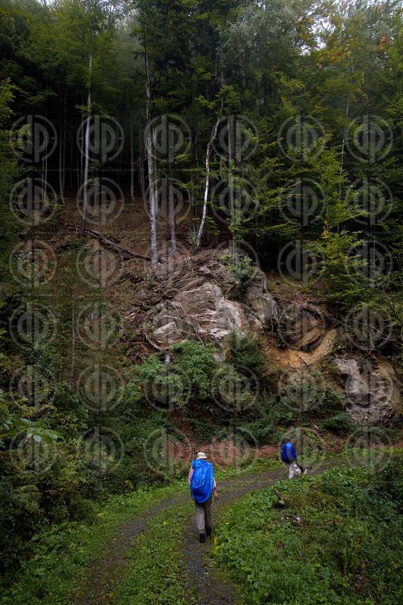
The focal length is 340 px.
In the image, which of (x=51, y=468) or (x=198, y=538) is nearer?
(x=198, y=538)

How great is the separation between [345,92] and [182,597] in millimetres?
28403

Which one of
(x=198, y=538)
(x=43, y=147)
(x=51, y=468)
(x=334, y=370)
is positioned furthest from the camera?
(x=43, y=147)

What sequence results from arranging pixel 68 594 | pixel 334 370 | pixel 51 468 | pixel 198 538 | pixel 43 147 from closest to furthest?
pixel 68 594, pixel 198 538, pixel 51 468, pixel 334 370, pixel 43 147

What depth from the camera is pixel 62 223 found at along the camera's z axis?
24.0m

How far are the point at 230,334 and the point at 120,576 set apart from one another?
456 inches

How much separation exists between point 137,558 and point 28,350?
717 cm

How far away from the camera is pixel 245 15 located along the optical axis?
19.5 m

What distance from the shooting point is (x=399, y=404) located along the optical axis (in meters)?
16.6

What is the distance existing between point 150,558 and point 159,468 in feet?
17.0

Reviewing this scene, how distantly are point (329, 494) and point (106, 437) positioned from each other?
6.73m

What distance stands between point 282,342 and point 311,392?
2968 mm

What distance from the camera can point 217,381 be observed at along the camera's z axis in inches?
579

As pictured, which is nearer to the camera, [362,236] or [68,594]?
[68,594]

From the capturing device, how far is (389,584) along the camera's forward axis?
17.2 ft

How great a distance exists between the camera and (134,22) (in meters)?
32.1

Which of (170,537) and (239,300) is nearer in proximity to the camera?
(170,537)

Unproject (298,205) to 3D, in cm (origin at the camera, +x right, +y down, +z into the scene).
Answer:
(573, -573, 1991)

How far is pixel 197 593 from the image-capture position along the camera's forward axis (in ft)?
16.4

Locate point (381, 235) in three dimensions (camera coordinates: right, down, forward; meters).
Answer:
(10.78, -4.01, 20.23)

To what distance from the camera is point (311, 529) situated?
687cm

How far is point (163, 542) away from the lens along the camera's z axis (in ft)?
21.6

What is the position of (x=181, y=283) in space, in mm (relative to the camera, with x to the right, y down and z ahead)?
(-1081, -1045, 18516)
